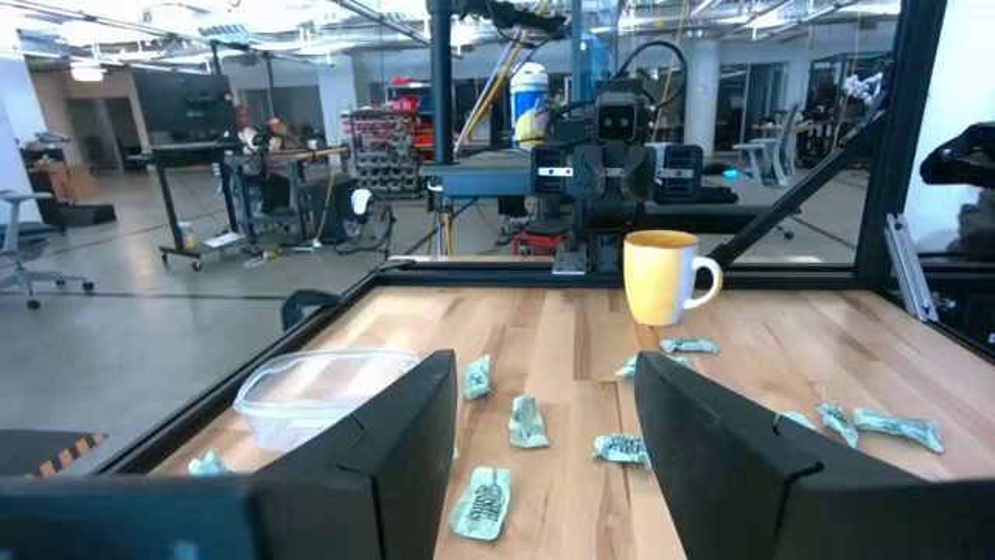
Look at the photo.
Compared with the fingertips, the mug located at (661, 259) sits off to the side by 14 cm right.
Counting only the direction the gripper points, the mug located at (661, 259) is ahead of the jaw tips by 35 cm.
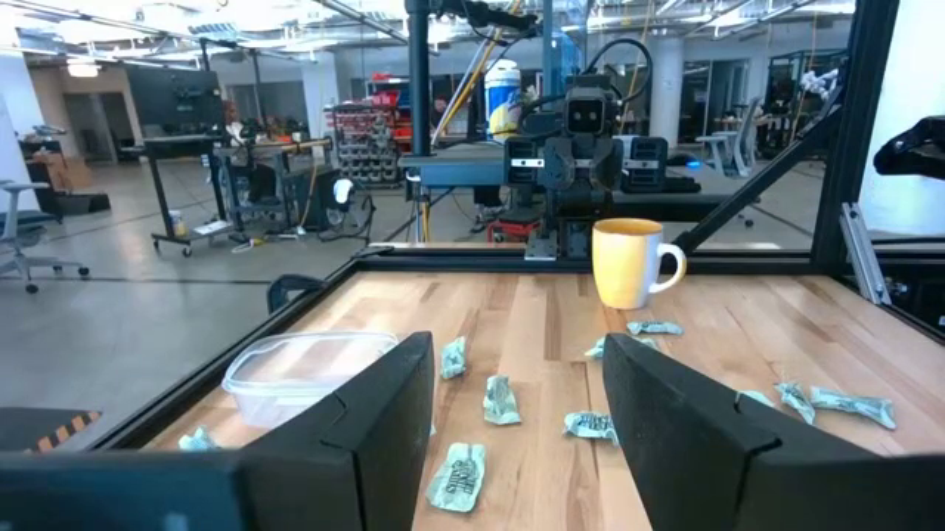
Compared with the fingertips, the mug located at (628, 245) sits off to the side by 14 cm right.
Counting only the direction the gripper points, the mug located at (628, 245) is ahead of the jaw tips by 35 cm.
